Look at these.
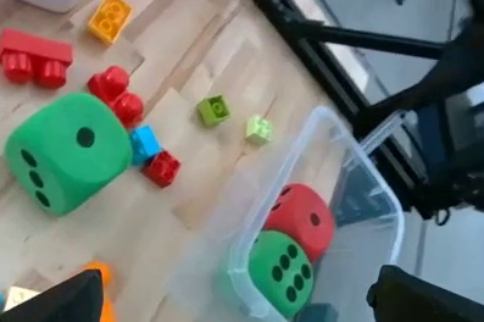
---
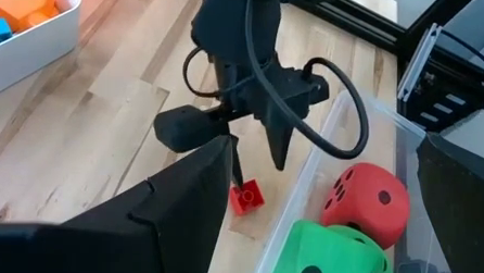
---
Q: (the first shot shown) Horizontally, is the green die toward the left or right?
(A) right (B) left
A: B
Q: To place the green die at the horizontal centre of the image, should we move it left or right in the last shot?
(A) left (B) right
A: A
